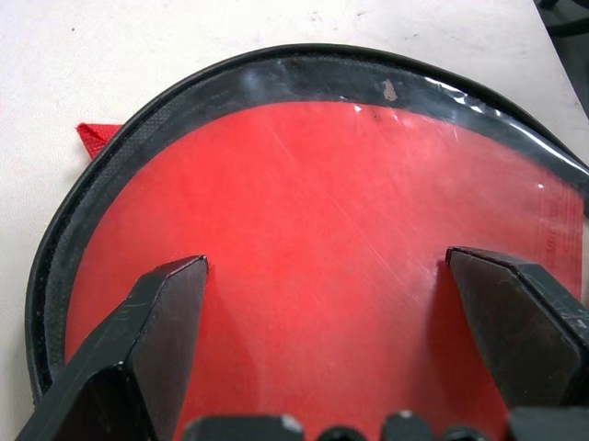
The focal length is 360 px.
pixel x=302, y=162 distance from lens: 12.1 cm
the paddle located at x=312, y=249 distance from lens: 10.9 cm
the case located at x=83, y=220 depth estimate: 10.4 cm
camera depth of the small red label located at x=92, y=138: 13.0 cm
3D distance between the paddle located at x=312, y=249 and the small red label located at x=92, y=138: 9.0 cm
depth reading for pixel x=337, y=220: 11.3 cm
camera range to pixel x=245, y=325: 9.9 cm
